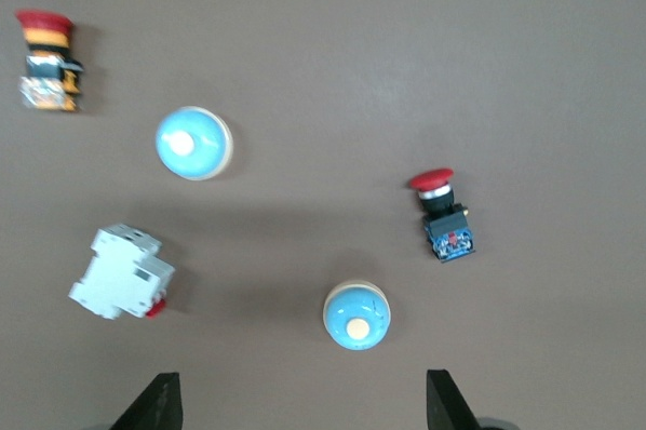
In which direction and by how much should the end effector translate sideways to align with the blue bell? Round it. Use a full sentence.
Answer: The arm's lateral step to align the jaws with the blue bell is 4 cm to the right.
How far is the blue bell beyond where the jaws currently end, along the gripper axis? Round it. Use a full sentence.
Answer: Along the tool axis, the blue bell sits beyond the tool tip by 20 cm.
